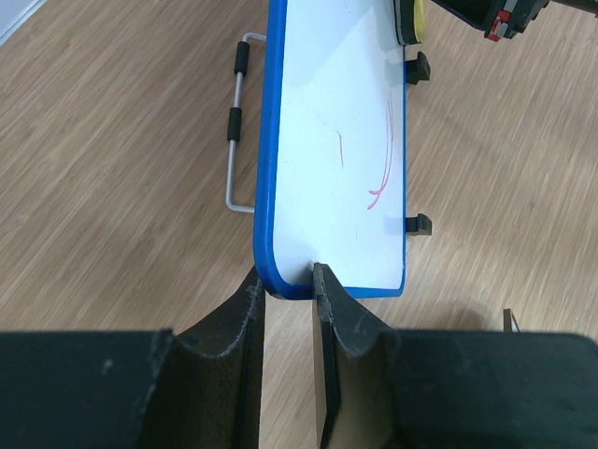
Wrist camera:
Depth reading at the spot at (438, 84)?
A) 36 centimetres
B) 24 centimetres
-> A) 36 centimetres
Ranking the spot at (75, 28) and the spot at (530, 224) by distance from the camera, which comes out farther?
A) the spot at (530, 224)
B) the spot at (75, 28)
-> A) the spot at (530, 224)
Is the spot at (85, 145) less than 65 centimetres from the camera?
A) No
B) Yes
-> B) Yes
I want to know how far the spot at (146, 387) is from the camera.
A) 4 centimetres
B) 7 centimetres
C) 14 centimetres
-> A) 4 centimetres
What's the camera depth reading for the spot at (493, 161)?
A) 58 centimetres
B) 37 centimetres
C) 24 centimetres
-> B) 37 centimetres
Determine whether the spot at (100, 228) is positioned at a distance of less than 50 centimetres from the camera.
A) No
B) Yes
-> B) Yes
In three-dimensional space, how far apart are the spot at (438, 84) and the spot at (530, 224)?
A) 10 centimetres
B) 17 centimetres
C) 29 centimetres
D) 6 centimetres
-> B) 17 centimetres
